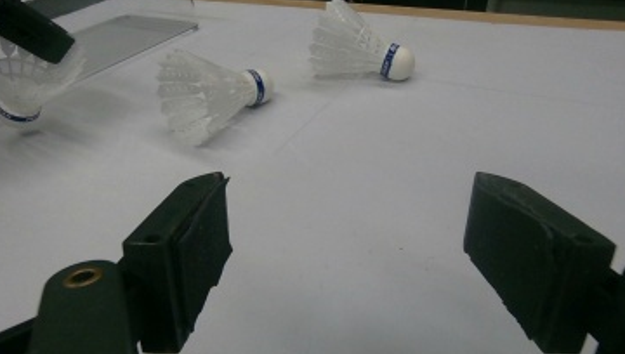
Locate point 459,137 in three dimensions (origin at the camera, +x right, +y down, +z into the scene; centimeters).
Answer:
(9.3, -2.5, 24.0)

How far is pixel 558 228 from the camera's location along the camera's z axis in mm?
70

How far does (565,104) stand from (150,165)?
28.5 cm

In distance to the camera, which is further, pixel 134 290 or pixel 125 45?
pixel 125 45

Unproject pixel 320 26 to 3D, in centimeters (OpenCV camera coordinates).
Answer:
(0.6, -11.3, 28.7)

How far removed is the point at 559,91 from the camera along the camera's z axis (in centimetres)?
27.6

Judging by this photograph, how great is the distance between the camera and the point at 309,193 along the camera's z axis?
0.690ft

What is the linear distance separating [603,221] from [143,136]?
0.284 m

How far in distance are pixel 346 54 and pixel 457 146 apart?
11.8cm

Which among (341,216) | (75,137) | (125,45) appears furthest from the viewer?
(125,45)

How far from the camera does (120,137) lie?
27.7 cm

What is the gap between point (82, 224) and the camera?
0.207m

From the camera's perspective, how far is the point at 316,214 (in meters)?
0.197

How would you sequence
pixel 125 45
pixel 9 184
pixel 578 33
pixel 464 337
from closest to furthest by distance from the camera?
1. pixel 464 337
2. pixel 9 184
3. pixel 578 33
4. pixel 125 45

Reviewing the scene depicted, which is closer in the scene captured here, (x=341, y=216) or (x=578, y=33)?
(x=341, y=216)

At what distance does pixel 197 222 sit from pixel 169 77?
0.219m

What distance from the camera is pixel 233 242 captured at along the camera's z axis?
7.36 inches

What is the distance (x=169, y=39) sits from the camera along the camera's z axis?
43.9 centimetres

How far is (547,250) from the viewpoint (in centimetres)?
7.1

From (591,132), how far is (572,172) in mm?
49

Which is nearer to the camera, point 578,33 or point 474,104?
point 474,104

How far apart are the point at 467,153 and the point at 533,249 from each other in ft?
0.532

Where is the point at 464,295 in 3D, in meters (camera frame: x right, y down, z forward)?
(0.062, 0.049, 0.153)
